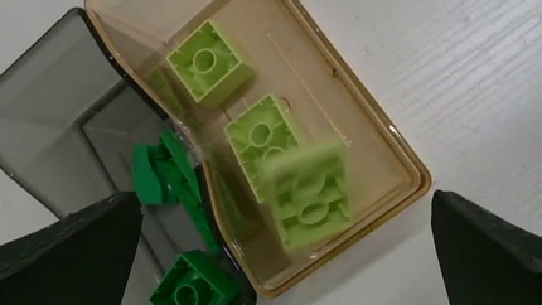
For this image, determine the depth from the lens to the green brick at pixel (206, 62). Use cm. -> 25.6 cm
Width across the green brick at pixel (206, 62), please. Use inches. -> 1.2 in
